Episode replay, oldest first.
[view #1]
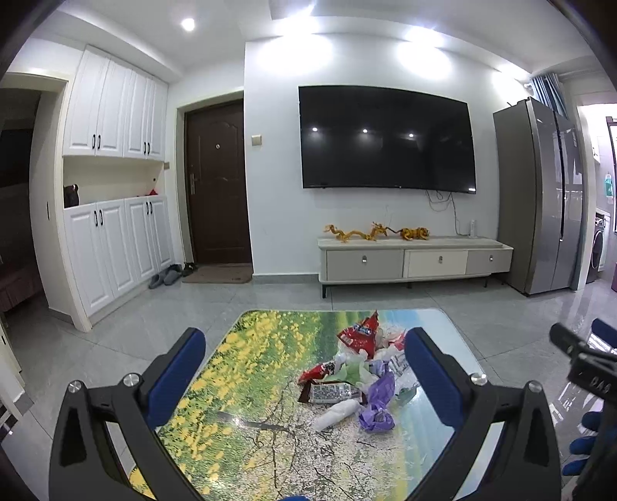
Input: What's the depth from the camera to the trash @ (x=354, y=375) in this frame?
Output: 37 cm
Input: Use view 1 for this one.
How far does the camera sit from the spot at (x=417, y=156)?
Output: 166 cm
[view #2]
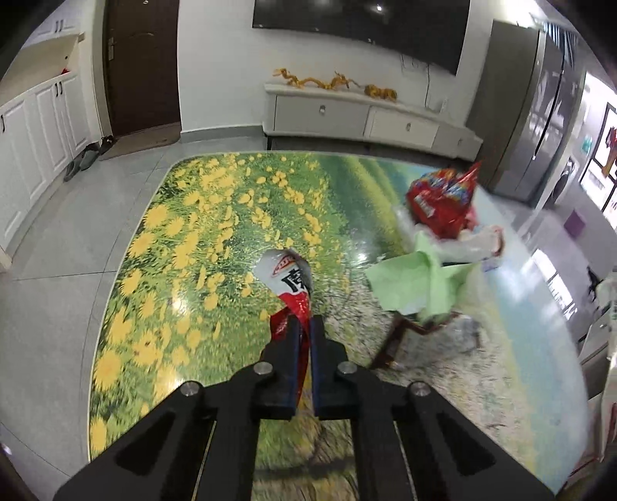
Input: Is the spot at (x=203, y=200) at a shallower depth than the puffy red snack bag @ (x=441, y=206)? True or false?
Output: False
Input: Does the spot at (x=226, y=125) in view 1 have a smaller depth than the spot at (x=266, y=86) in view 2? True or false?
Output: False
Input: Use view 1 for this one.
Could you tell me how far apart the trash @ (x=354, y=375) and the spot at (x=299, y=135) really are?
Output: 185 cm
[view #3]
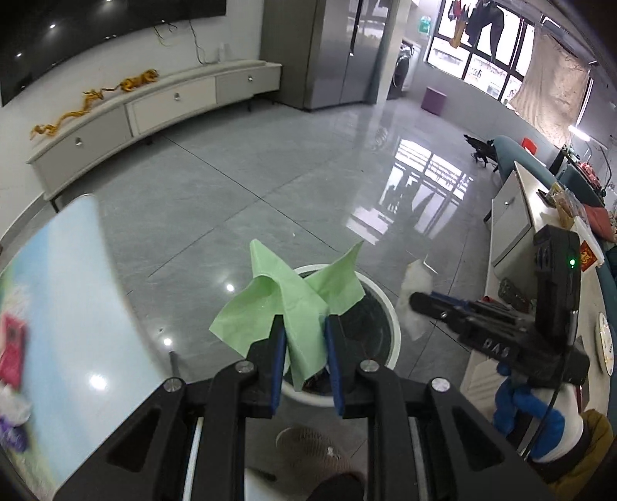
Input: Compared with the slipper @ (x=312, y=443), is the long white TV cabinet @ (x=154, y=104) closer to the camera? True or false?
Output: False
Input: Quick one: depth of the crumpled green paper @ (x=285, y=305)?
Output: 11 cm
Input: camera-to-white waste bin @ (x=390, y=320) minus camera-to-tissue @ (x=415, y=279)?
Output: 19 cm
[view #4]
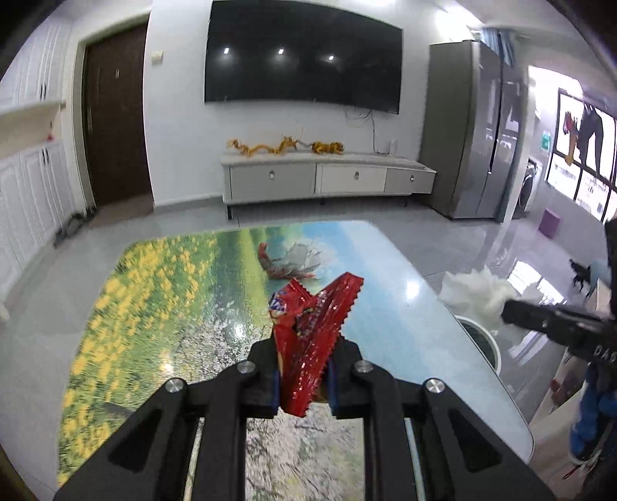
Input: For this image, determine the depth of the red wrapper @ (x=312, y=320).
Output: 9 cm
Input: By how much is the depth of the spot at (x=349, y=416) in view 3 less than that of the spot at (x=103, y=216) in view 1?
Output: 136 cm
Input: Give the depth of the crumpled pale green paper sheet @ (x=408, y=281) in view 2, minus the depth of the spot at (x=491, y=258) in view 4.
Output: -118 cm
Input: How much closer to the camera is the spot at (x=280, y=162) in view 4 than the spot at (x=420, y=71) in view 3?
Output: 85 cm
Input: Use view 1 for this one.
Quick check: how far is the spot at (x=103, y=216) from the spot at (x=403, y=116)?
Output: 263 cm
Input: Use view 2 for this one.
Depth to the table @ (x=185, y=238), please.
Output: 21 cm
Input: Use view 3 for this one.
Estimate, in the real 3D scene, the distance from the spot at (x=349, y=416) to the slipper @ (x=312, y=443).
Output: 50 cm
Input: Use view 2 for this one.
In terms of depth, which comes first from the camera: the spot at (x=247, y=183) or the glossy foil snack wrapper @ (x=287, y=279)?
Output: The glossy foil snack wrapper @ (x=287, y=279)
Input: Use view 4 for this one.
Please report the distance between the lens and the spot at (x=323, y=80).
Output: 138 cm
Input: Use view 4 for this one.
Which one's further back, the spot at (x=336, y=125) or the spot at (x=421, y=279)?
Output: The spot at (x=336, y=125)
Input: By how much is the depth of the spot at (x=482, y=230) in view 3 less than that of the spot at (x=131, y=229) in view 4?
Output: 43 cm
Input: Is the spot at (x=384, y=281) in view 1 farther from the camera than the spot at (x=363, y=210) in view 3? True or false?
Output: True
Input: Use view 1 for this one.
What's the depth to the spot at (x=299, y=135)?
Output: 175 cm
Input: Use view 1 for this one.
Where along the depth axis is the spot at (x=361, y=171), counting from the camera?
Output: 174 cm
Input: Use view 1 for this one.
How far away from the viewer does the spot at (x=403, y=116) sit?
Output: 157 cm
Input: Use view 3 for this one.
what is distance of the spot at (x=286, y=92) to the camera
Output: 154 cm
